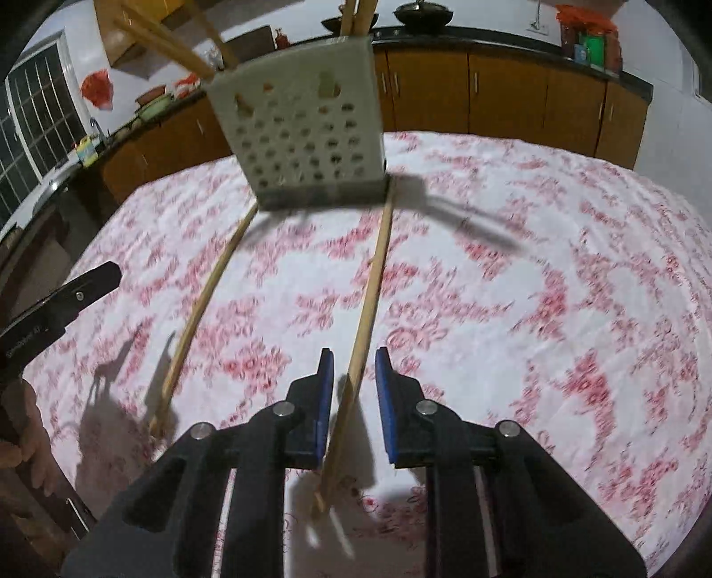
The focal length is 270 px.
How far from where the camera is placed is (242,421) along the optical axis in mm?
133

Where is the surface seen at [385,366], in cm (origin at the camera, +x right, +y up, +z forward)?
(1.2, -3.1, 10.6)

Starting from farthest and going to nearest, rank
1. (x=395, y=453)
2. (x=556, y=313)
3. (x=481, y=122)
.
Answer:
1. (x=481, y=122)
2. (x=556, y=313)
3. (x=395, y=453)

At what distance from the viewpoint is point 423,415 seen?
0.075 meters

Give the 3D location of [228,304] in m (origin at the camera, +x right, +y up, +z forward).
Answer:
(-0.093, -0.011, 0.187)

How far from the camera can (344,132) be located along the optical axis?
184 mm

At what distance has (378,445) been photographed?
117 mm

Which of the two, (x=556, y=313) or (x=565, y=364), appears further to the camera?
(x=556, y=313)

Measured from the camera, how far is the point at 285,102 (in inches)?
6.45

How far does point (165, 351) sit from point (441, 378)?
0.195 m

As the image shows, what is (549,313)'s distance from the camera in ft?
0.461

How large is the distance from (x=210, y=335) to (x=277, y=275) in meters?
0.067

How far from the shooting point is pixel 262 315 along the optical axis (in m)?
0.176

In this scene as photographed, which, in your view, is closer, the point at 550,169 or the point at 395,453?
the point at 395,453

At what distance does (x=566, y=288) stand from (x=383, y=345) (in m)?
0.135

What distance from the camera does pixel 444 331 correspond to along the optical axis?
14.8cm

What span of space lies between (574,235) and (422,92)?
1.253 meters

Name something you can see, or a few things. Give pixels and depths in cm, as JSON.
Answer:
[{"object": "white perforated utensil holder", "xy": [307, 134], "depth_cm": 18.7}]
